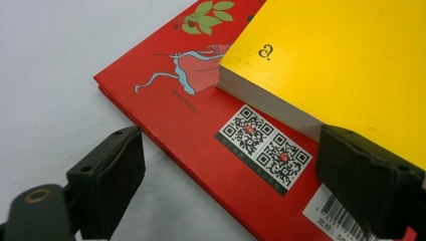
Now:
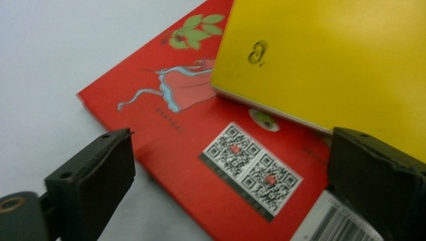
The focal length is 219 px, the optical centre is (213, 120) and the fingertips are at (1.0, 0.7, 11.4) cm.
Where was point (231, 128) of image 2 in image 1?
[245, 110]
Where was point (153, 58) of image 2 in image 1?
[167, 43]
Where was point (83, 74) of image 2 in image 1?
[98, 58]
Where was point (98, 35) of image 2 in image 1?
[110, 20]
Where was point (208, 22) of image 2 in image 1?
[219, 9]
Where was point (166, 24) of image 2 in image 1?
[176, 10]
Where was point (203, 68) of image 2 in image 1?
[216, 53]
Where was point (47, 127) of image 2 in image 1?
[65, 108]
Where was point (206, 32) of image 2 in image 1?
[217, 18]
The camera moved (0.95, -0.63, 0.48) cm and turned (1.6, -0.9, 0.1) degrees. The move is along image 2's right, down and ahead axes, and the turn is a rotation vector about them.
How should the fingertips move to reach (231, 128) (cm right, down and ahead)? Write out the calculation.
Match in image 1: (245, 110)
Lens distortion: small
Without the rotation = (245, 110) rotated by (-1.6, 0.9, -0.1) degrees = (248, 116)
Shift in x = 248 - 231 = 17 px
Pixels from centre = 248 - 213 = 35 px
Depth = (focal length * move right - pixels from centre * move ahead) / shift = (219 * 0.95 - 35 * 0.48) / 17 = (208.05 - 16.8) / 17 = 191.25 / 17 = 11.2 cm
Right of the camera = (x - centre x) * depth / focal length = (231 - 213) * 11.2 / 219 = 0.9 cm
Down from the camera = (y - centre y) * depth / focal length = (128 - 120) * 11.2 / 219 = 0.4 cm
From the fingertips = (right, down, depth) - fingertips = (0.9, 0.4, 11.2) - (1.0, 0.7, 11.4) = (-0.1, -0.3, -0.2) cm
Would the fingertips close on that exact spot? yes
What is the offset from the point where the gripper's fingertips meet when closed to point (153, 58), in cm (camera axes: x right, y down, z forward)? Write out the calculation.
Match in image 1: (167, 43)
Lens distortion: small
Without the rotation = (167, 43) rotated by (-1.6, 0.9, -0.1) degrees = (171, 50)
Shift in x = 171 - 153 = 18 px
Pixels from centre = 171 - 213 = -42 px
Depth = (focal length * move right - pixels from centre * move ahead) / shift = (219 * 0.95 - (-42) * 0.48) / 18 = (208.05 - (-20.16)) / 18 = 228.21 / 18 = 12.7 cm
Right of the camera = (x - centre x) * depth / focal length = (153 - 213) * 12.7 / 219 = -3.5 cm
Down from the camera = (y - centre y) * depth / focal length = (58 - 120) * 12.7 / 219 = -3.6 cm
From the fingertips = (right, down, depth) - fingertips = (-3.5, -3.6, 12.7) - (1.0, 0.7, 11.4) = (-4.5, -4.3, 1.3) cm
Would the fingertips close on that exact spot? no
